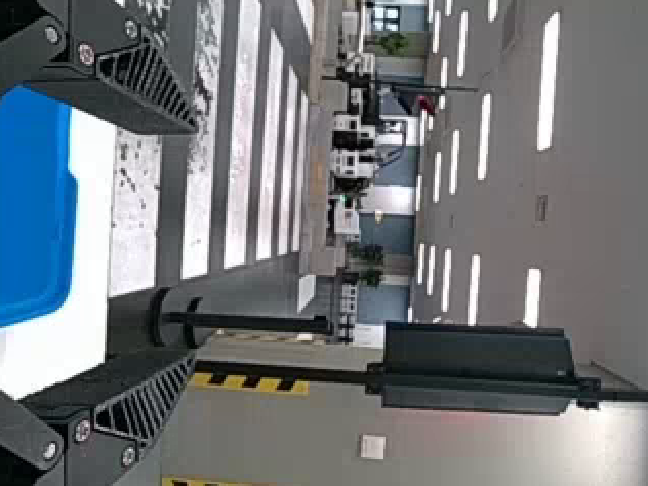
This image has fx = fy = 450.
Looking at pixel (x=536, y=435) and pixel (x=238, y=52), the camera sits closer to pixel (x=536, y=435).
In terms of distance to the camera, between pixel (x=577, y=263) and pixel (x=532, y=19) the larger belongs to pixel (x=532, y=19).
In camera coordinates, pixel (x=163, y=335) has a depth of 2.41m.
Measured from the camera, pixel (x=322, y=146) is 7.55m away.
